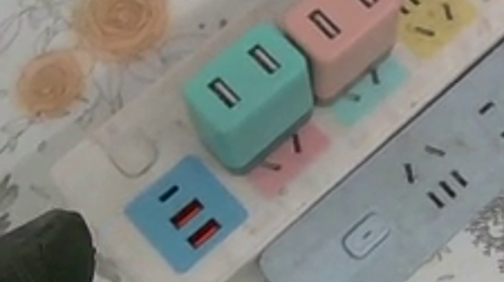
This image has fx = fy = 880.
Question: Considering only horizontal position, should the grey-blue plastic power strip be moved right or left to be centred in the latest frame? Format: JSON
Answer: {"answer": "left"}

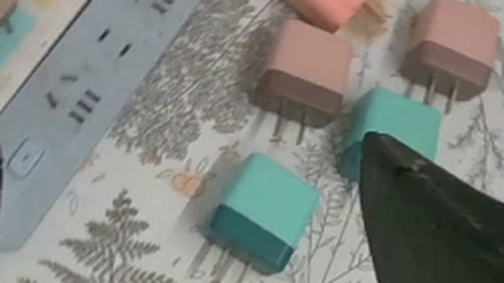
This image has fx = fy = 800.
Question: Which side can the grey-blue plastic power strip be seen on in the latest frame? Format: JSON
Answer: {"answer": "left"}

